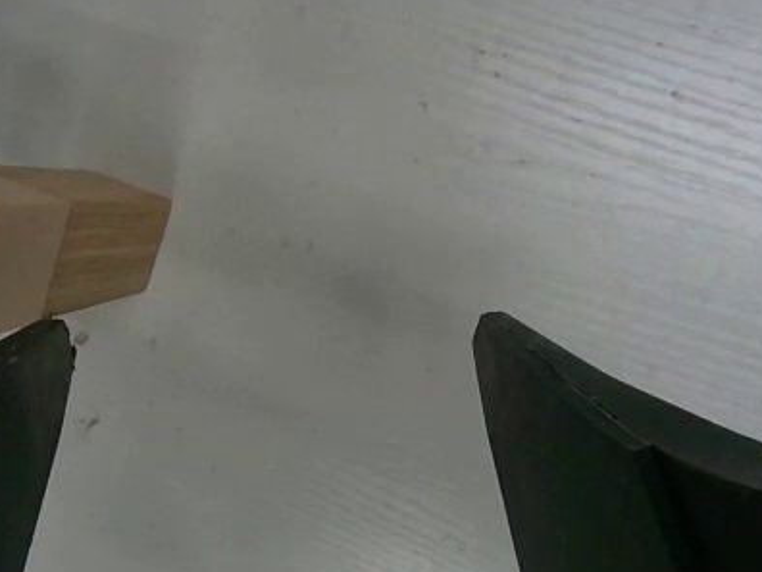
Input: What is the projected distance from the fingertips to the tower along the approach direction?
Output: 16 mm.
Input: With respect to the gripper, is the tower located on the left or on the right?
Output: Left.
